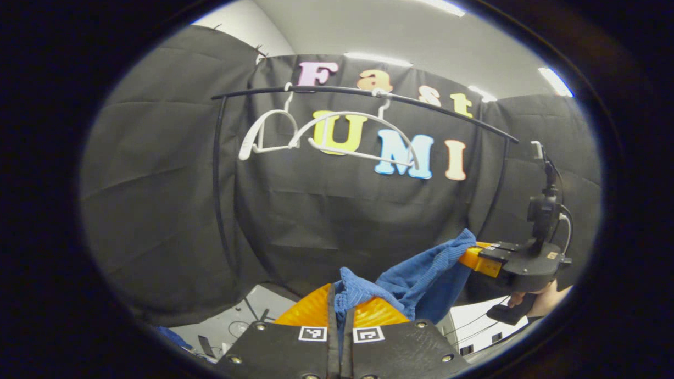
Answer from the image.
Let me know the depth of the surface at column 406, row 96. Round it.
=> The surface at column 406, row 96 sits about 97 cm away.
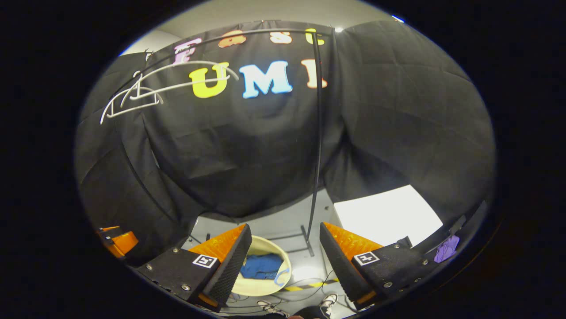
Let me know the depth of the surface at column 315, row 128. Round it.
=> The surface at column 315, row 128 sits about 108 cm away.
